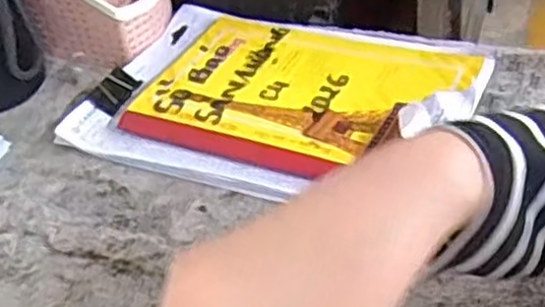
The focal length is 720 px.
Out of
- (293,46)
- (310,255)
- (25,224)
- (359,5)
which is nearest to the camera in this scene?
(310,255)

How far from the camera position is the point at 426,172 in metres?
0.251

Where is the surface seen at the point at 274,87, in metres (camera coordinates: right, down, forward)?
(0.002, -0.053, 0.582)

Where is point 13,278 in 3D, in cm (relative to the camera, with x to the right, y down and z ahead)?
(-16.7, 8.1, 46.6)

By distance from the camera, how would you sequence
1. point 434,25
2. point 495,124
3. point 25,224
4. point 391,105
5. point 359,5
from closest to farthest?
point 495,124, point 25,224, point 391,105, point 359,5, point 434,25

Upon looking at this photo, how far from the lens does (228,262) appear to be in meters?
0.237

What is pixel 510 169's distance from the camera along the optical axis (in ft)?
0.831

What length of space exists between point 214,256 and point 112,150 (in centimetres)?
33.5

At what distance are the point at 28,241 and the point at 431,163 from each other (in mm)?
328

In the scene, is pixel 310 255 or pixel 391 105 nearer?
pixel 310 255

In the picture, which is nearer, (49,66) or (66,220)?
(66,220)

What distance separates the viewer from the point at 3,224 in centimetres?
50.3

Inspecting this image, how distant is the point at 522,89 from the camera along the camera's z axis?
56.8 cm

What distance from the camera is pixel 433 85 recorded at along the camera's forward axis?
0.571m

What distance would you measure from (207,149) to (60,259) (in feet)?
0.438

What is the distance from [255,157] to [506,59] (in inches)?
8.89

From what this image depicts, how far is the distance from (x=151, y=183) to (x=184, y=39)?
0.189m

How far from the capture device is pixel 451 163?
252 millimetres

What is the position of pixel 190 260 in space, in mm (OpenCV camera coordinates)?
(-28, 36, 247)

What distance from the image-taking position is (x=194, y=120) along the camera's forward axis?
1.826ft

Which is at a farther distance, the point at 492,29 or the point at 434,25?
the point at 492,29

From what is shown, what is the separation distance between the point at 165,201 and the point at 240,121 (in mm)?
87

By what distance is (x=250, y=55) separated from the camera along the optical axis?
2.047 feet
